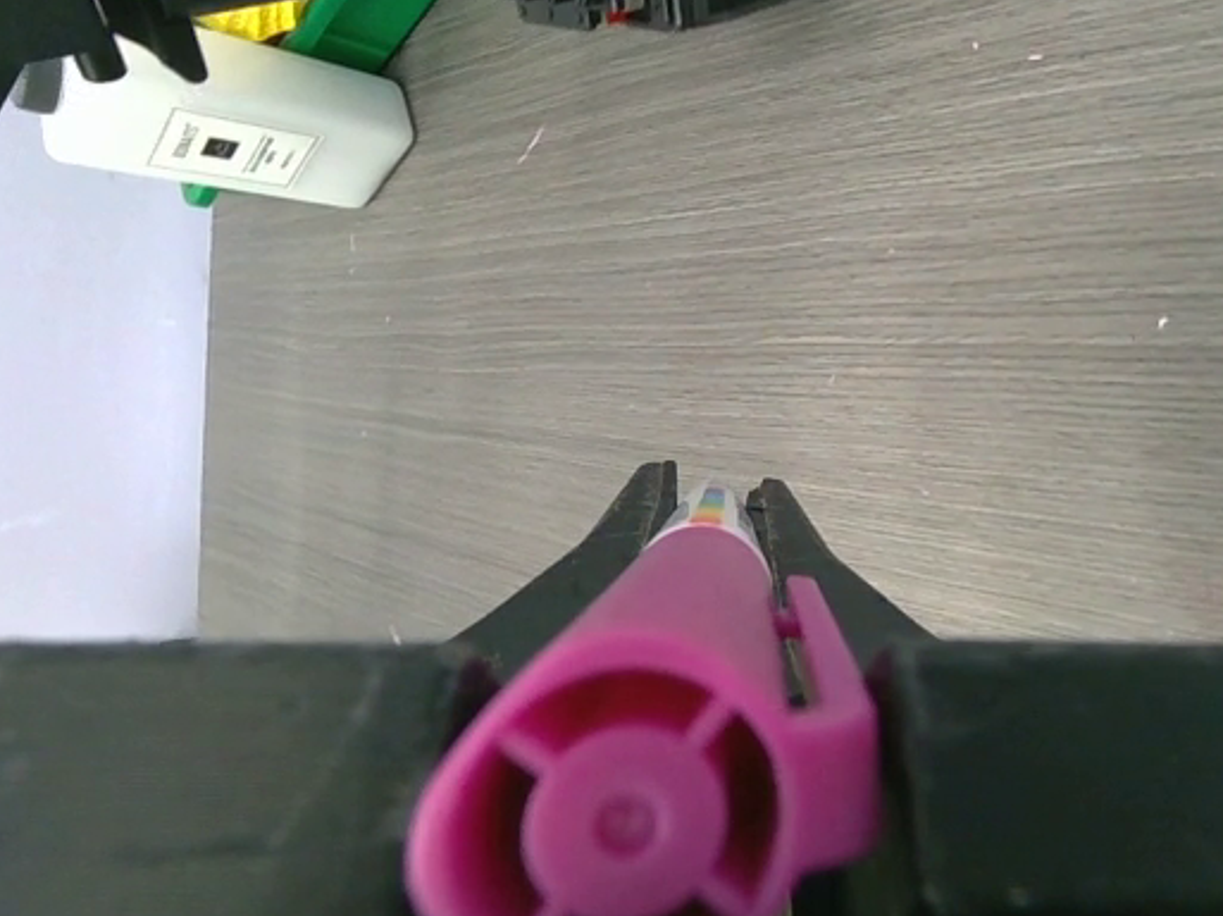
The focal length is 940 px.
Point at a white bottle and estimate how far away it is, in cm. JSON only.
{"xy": [282, 122], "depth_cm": 47.8}
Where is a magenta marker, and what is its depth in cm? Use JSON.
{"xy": [637, 802], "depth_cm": 4.6}
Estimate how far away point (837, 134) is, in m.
0.333
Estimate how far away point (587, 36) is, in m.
0.427
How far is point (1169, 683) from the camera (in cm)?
3.4
